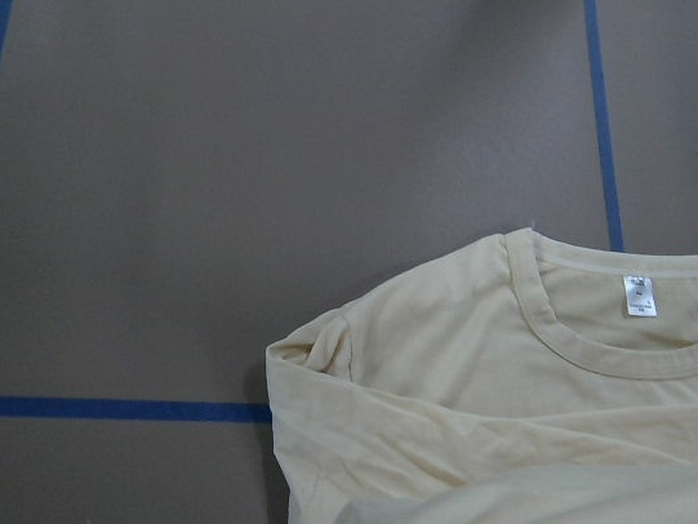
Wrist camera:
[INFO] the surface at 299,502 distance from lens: 13 inches
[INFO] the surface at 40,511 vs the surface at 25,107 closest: The surface at 40,511
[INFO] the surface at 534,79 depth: 17 inches
